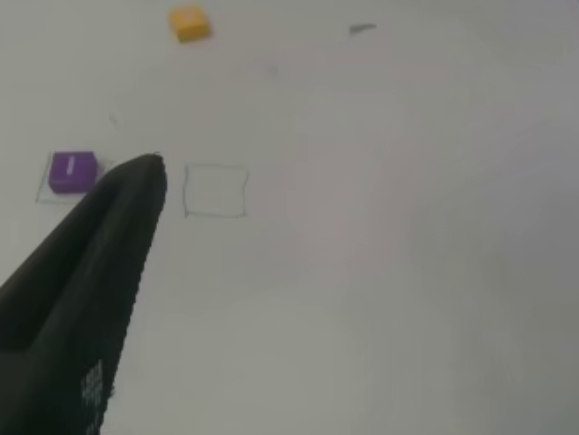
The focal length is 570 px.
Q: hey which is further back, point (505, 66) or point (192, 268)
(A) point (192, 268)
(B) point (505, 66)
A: (B)
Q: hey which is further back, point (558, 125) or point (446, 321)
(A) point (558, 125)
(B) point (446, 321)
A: (A)
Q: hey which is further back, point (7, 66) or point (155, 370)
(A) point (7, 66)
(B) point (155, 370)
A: (A)
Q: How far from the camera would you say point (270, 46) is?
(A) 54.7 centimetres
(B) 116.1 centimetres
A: (A)
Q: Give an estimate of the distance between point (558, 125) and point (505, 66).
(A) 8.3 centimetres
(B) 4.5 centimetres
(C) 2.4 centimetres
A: (A)
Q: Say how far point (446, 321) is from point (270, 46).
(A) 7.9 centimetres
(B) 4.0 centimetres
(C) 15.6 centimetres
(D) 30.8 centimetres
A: (D)
